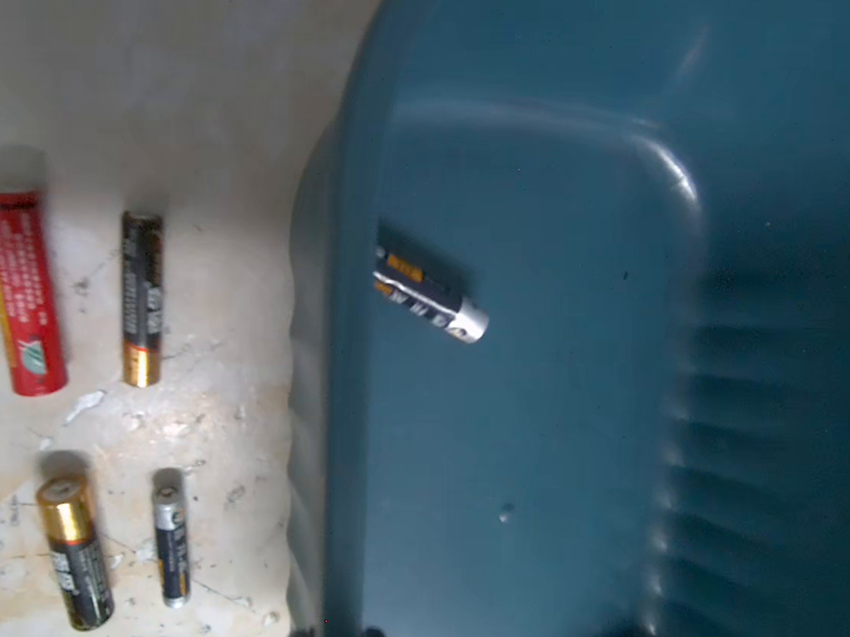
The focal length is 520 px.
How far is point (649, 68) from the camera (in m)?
0.12
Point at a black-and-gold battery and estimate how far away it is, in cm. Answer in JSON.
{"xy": [62, 499], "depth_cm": 14.8}
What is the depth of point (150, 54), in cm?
12.1
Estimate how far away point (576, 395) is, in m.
0.16
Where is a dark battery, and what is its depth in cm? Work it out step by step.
Position in the image: (139, 227)
Edge pixels: (142, 214), (142, 386)
Size in the image = 386 − 214 = 172 px
Actual size ≈ 4.4 cm
Depth = focal length × actual size ÷ size in the image = 520 × 4.4 ÷ 172 = 13.3 cm
